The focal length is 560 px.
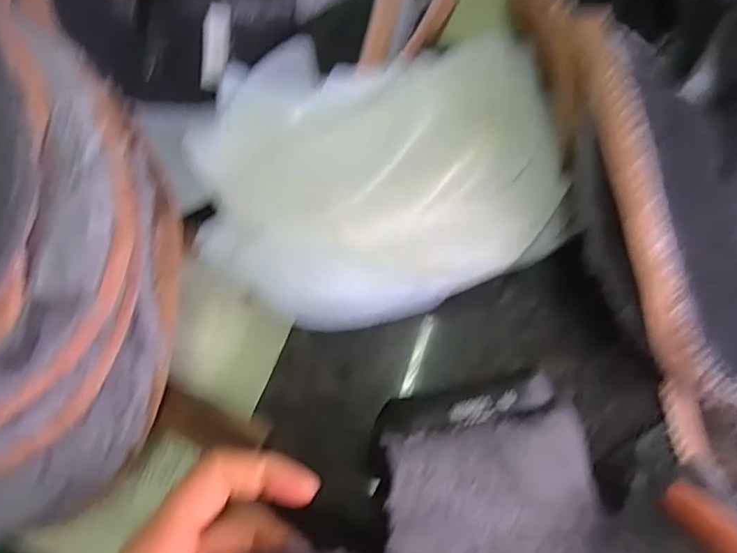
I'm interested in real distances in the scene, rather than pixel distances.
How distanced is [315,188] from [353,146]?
3.4cm

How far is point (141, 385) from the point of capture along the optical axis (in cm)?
27.0

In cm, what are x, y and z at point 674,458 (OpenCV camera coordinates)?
(15.5, 9.2, 28.4)

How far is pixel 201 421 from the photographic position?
11.26 inches

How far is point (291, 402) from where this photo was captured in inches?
11.86

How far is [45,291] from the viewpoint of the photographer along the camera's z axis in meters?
0.222

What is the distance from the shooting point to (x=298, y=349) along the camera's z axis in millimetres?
308

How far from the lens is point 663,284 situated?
257mm

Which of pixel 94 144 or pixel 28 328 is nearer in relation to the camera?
pixel 28 328

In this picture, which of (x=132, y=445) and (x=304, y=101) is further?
(x=304, y=101)

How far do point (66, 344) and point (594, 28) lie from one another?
29.2 cm

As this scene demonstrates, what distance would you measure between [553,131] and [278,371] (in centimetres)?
20.1

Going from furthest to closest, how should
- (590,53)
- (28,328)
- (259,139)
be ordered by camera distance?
1. (259,139)
2. (590,53)
3. (28,328)

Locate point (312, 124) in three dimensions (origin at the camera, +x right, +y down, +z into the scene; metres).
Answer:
(-0.034, -0.092, 0.336)

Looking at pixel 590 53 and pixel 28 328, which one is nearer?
pixel 28 328

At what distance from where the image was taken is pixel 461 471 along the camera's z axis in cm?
24.3

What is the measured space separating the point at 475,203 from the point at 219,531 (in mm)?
200

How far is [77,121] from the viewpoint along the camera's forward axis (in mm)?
248

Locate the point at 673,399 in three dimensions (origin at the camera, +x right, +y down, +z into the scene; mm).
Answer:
(160, 64, 293)

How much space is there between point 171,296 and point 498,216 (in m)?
0.177

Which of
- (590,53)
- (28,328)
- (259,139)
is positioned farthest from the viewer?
(259,139)

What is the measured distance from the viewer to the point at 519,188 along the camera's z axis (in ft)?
0.979

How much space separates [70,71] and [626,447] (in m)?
0.334
